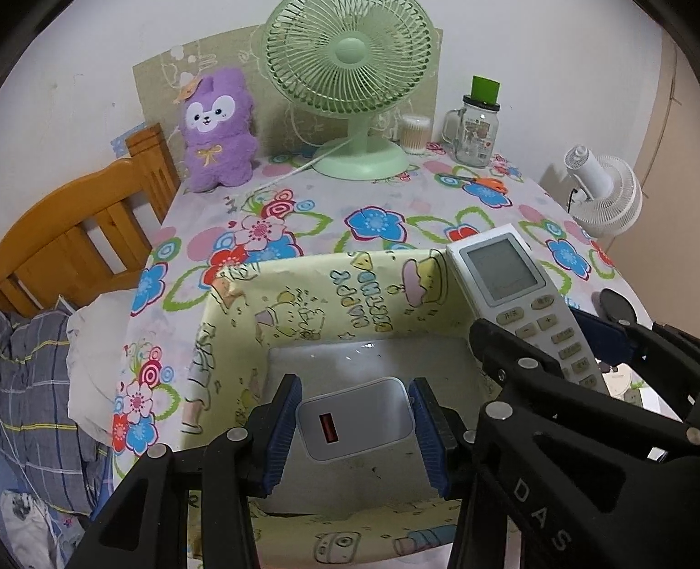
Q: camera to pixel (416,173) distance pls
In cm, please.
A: Approx. 44.7 cm
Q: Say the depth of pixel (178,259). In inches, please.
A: Approx. 12.5 in
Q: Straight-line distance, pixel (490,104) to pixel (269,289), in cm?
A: Approx. 50.4 cm
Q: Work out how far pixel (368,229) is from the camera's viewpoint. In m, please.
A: Approx. 0.338 m
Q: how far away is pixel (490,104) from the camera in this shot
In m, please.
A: Approx. 0.387 m
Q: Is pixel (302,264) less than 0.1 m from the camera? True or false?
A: False
